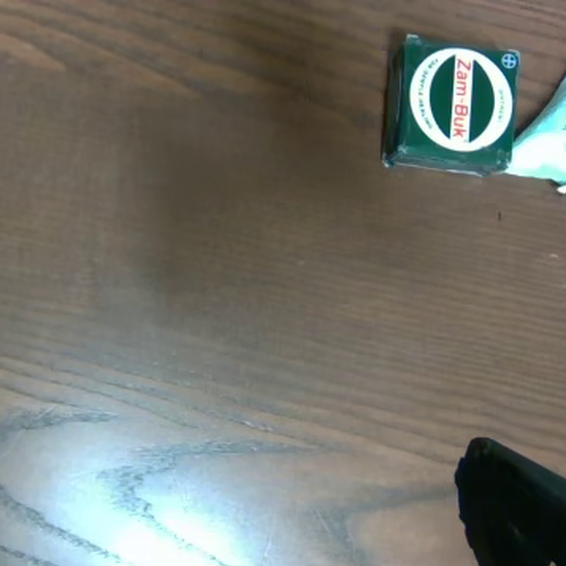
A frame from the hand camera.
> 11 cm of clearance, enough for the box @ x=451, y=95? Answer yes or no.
Yes
